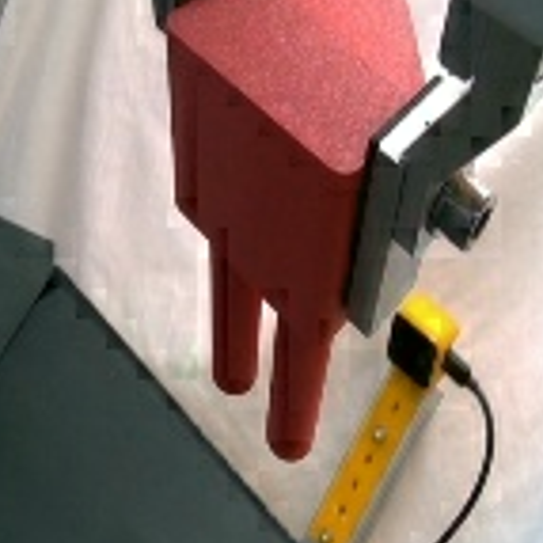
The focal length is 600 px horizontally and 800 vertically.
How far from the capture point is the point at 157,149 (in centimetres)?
70.0

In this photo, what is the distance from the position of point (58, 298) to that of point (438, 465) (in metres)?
0.39

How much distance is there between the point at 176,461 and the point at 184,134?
38.4cm

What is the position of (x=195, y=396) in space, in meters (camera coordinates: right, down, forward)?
(-0.076, 0.095, 0.590)

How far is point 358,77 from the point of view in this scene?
4.89 inches

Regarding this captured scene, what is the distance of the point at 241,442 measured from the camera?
56.8 cm

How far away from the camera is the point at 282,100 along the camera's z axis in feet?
0.38

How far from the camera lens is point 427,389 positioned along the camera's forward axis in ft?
1.55

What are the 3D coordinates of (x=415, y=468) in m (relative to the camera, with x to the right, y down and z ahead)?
(0.126, 0.130, 0.520)

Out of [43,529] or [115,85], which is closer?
[43,529]

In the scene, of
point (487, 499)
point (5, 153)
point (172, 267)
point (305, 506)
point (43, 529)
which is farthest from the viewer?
point (5, 153)

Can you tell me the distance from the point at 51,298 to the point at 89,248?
118 mm

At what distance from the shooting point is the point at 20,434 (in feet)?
1.62

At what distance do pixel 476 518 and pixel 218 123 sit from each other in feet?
1.44

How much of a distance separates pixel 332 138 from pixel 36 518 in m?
0.42

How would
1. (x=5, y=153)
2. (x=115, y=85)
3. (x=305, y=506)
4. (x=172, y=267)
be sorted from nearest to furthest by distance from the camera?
(x=305, y=506) < (x=172, y=267) < (x=115, y=85) < (x=5, y=153)

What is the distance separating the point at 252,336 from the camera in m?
0.18

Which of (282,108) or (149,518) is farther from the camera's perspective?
(149,518)

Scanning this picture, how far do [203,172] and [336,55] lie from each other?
0.03 m

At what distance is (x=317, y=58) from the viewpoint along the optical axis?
4.94 inches

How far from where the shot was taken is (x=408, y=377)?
0.48 m

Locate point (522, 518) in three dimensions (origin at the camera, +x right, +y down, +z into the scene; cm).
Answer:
(19.9, 14.7, 46.9)

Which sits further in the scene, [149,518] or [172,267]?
[172,267]
